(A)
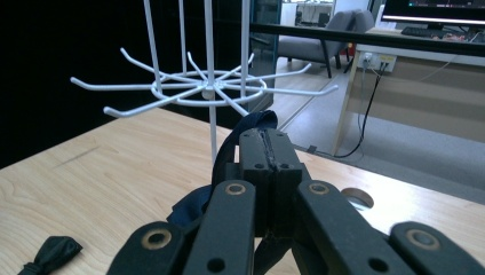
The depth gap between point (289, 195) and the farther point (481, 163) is 152 cm.
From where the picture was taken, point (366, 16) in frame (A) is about 301 cm away.
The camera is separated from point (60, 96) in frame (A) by 103 cm.
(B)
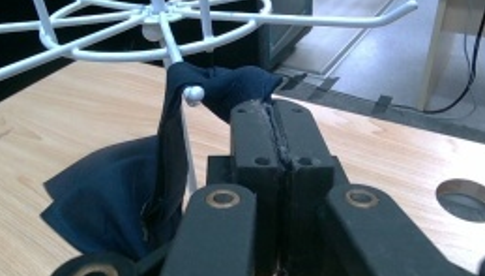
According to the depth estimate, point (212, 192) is 7 cm from the camera.
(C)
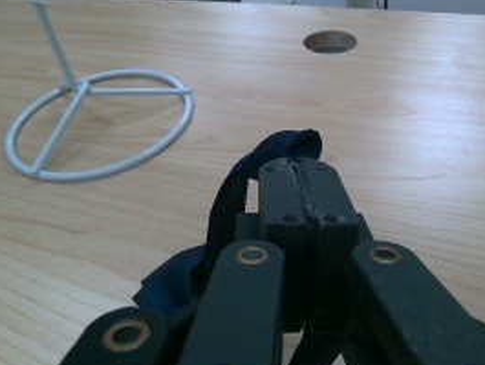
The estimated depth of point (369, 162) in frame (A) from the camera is 160 cm.
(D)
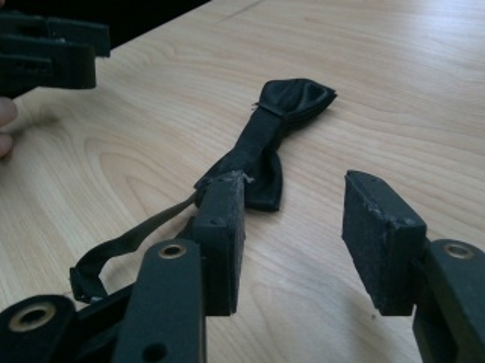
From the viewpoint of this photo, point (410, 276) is 7 cm away.
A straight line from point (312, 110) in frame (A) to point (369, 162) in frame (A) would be 75 cm long.
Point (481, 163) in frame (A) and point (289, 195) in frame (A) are 216 cm apart.
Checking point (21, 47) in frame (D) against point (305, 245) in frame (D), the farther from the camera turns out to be point (21, 47) in frame (D).
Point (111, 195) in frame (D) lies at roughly 19 cm from the camera.
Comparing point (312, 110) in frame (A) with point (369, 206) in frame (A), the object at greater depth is point (312, 110) in frame (A).
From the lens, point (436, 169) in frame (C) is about 23 cm away.
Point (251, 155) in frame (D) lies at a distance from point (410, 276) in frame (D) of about 10 cm.
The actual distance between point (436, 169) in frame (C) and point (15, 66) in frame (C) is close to 39 cm.
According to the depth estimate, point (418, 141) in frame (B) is 41 cm from the camera.
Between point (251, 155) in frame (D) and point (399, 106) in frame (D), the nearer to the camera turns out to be point (251, 155) in frame (D).
